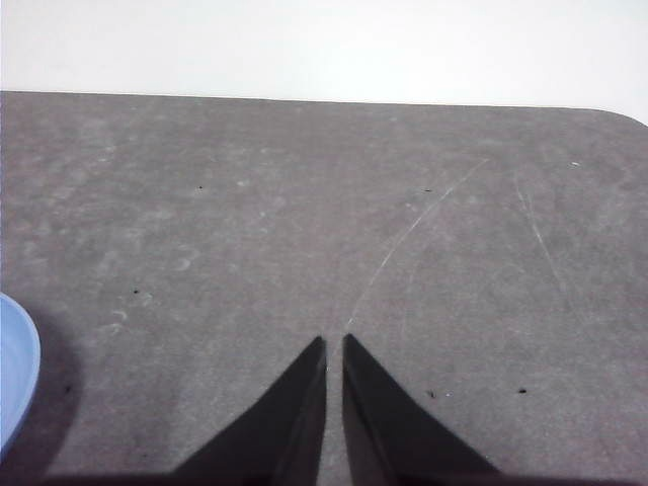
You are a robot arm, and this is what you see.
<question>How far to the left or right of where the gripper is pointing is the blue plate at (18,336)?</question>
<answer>17.1 centimeters to the left.</answer>
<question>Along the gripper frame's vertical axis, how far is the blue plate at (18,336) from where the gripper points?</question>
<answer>6.6 centimeters down.</answer>
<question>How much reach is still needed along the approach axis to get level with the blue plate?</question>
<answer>11.0 centimeters.</answer>
